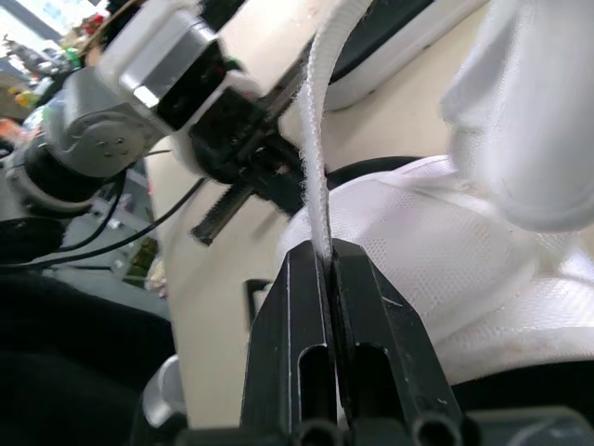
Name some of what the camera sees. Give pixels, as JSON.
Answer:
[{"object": "thin white strap", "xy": [312, 129]}]

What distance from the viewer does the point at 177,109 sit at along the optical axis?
0.17 meters

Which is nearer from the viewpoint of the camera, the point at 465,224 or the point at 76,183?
the point at 465,224

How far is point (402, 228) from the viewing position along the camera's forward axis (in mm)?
118

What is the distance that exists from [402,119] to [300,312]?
0.20 metres

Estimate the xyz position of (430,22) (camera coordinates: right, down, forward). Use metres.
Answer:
(0.083, -0.127, 0.225)

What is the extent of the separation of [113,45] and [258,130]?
2.91 inches

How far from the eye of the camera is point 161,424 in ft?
1.26

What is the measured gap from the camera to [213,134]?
0.18 meters

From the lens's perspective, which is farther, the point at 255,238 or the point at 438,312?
the point at 255,238

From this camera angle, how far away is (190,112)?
0.593ft

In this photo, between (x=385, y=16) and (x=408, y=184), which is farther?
(x=385, y=16)

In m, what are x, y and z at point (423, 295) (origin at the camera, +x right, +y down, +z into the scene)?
(0.035, 0.019, 0.102)

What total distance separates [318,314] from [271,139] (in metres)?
0.14

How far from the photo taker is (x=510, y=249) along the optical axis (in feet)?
0.33

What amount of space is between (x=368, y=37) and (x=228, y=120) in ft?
0.41

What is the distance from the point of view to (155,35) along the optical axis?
0.16 m

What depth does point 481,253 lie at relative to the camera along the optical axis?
0.10 meters
